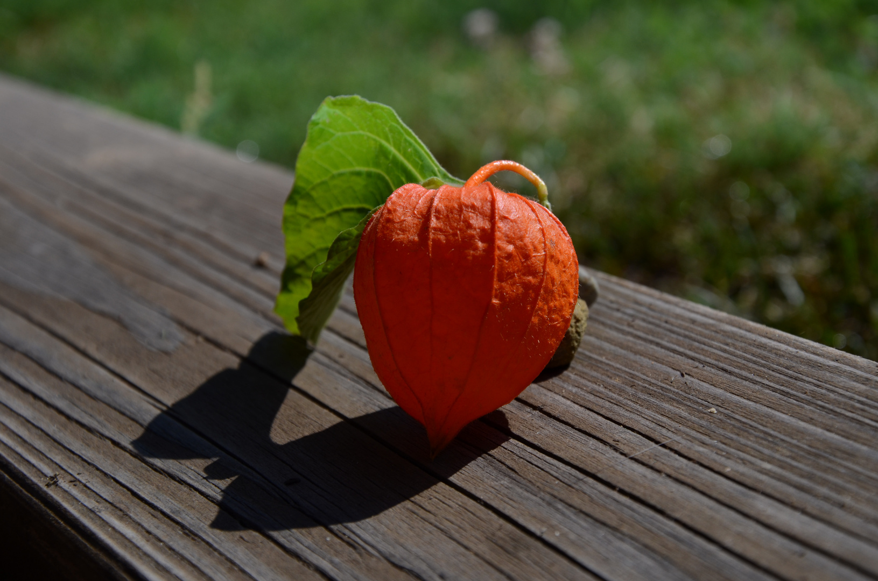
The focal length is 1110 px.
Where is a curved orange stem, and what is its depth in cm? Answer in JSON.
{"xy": [515, 169], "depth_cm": 24.3}
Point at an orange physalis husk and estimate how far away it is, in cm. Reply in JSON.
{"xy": [462, 298], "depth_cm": 22.8}
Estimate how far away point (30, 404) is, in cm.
27.1
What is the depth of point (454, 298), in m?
0.229
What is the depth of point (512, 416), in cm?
25.9
